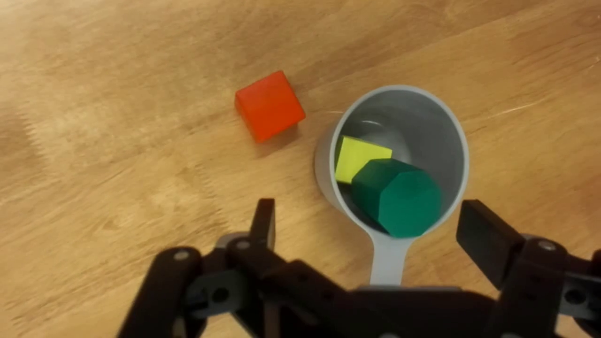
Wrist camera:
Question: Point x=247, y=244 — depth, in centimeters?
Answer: Close to 11.4 centimeters.

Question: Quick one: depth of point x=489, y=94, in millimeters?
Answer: The camera is 275 millimeters from point x=489, y=94.

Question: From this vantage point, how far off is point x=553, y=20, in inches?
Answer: The depth is 11.3 inches.

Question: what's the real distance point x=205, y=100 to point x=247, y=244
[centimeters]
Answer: It's about 14.0 centimeters.

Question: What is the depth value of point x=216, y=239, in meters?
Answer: Approximately 0.228 meters.

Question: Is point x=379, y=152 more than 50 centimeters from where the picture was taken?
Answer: nope

